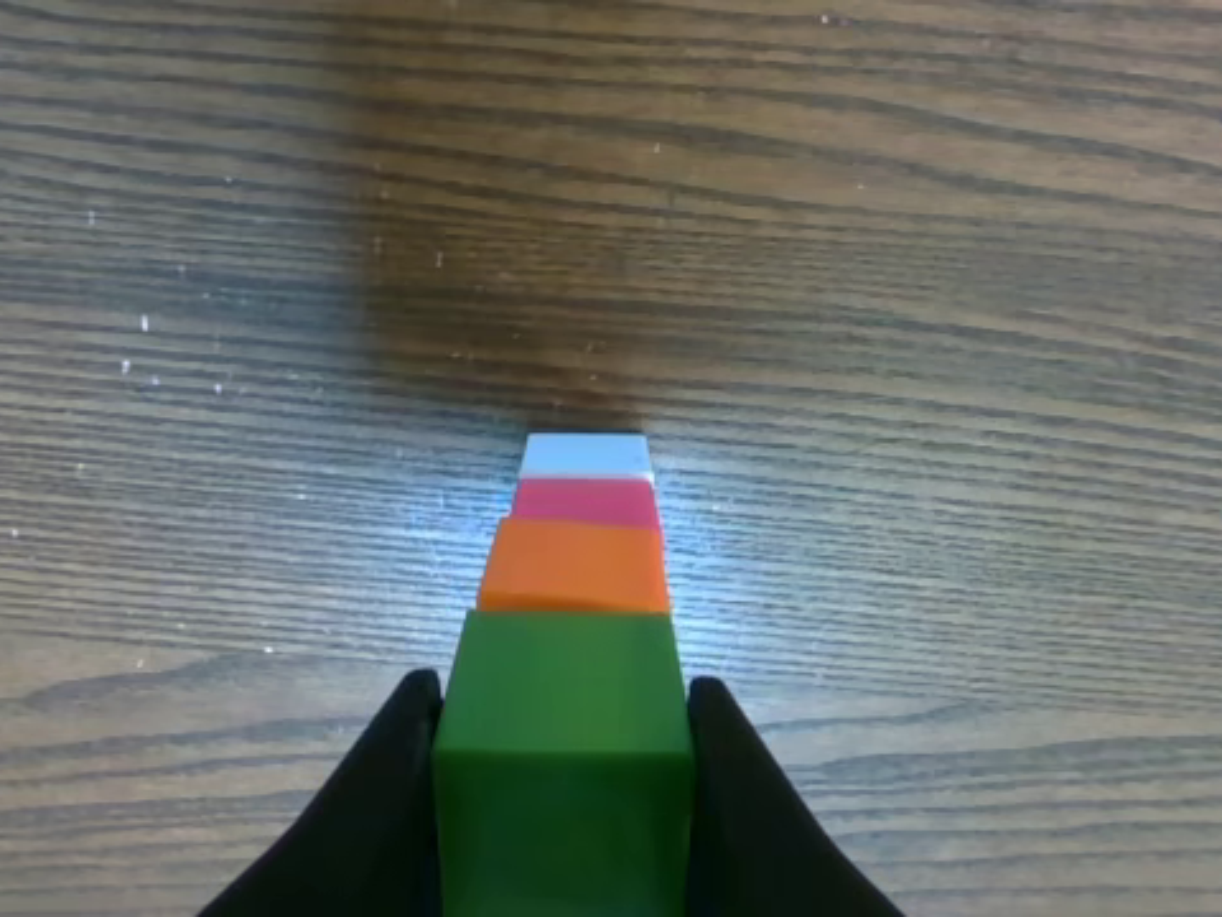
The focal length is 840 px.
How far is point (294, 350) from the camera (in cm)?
17.9
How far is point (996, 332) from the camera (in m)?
0.17
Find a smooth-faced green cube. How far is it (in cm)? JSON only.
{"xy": [556, 762], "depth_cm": 7.8}
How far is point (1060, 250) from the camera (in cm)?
16.9
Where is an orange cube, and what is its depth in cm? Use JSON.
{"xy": [574, 571], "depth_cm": 11.5}
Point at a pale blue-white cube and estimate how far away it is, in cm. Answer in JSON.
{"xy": [589, 457], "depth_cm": 16.6}
